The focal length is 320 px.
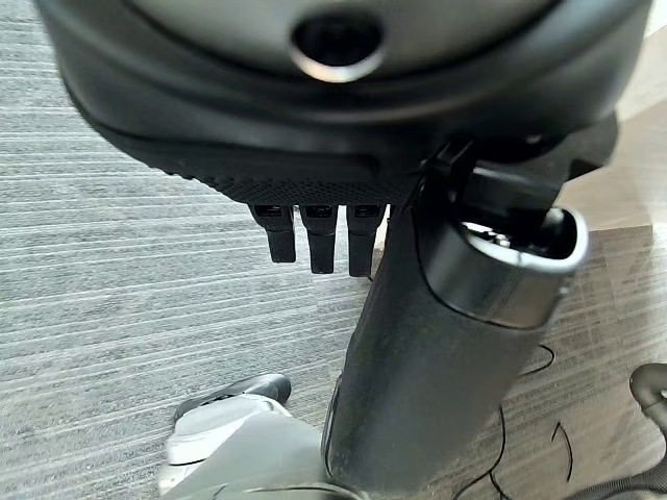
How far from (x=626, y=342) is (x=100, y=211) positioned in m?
1.490

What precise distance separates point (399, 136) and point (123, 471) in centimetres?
67.7

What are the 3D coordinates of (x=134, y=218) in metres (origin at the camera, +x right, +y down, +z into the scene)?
(-0.362, -0.074, 0.539)

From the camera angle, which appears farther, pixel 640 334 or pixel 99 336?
pixel 640 334

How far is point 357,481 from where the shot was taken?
9.2cm

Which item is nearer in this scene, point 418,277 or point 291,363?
point 418,277

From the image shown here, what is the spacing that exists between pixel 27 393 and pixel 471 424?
657 mm

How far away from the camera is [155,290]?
53.9cm

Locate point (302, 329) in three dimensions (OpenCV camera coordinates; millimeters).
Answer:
(-91, 135, 631)

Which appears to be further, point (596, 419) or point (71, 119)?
point (596, 419)

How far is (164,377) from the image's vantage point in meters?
0.532

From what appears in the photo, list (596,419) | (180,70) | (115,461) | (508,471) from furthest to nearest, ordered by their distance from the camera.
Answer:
(596,419) → (508,471) → (115,461) → (180,70)

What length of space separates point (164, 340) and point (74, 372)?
0.418 feet

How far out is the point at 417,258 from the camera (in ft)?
0.202

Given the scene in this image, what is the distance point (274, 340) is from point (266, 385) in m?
0.083

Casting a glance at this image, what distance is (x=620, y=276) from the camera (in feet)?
3.524

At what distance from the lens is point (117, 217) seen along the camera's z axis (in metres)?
0.529

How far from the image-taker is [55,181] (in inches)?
19.80

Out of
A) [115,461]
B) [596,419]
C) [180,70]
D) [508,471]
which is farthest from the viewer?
[596,419]

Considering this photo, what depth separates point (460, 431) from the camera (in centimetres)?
7.5

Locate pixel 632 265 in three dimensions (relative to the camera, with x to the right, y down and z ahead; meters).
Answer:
(1.000, 0.011, 1.116)

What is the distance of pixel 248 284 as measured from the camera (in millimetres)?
599

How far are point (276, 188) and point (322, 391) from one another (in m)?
0.621
